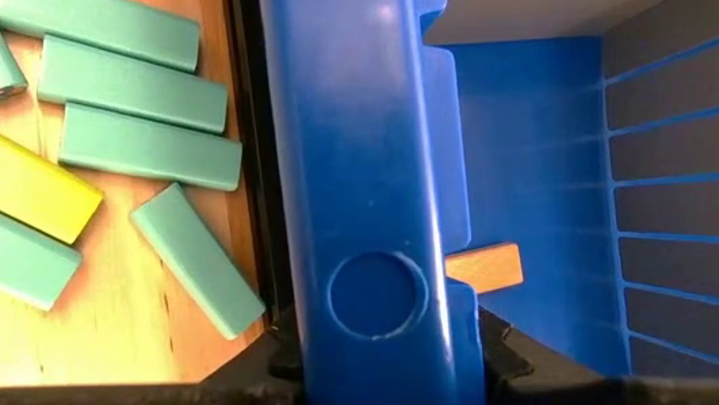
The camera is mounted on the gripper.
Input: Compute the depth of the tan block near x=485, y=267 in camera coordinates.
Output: Approx. 252 mm
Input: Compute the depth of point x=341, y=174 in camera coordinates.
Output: Approx. 60 mm
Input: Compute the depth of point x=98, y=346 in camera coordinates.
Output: Approx. 165 mm
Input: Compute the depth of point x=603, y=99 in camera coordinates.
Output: Approx. 286 mm
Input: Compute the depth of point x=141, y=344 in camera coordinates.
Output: Approx. 173 mm
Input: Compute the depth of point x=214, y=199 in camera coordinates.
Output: Approx. 194 mm
